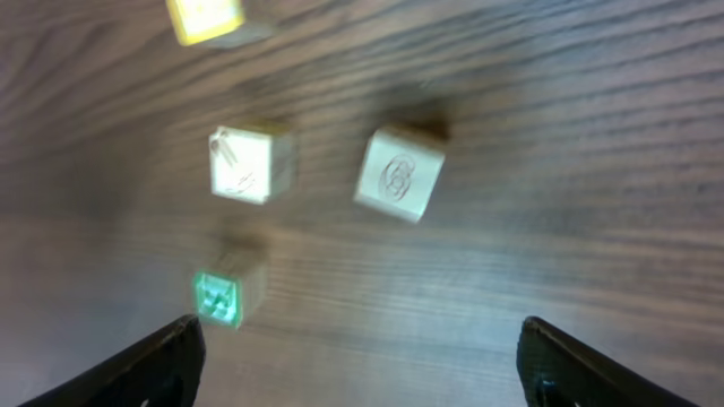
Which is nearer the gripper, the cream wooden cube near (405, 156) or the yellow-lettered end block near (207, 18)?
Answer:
The cream wooden cube.
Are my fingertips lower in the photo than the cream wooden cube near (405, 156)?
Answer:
Yes.
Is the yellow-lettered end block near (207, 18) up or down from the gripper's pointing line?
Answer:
Up.
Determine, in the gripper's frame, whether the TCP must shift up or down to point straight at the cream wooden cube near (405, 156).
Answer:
Up.
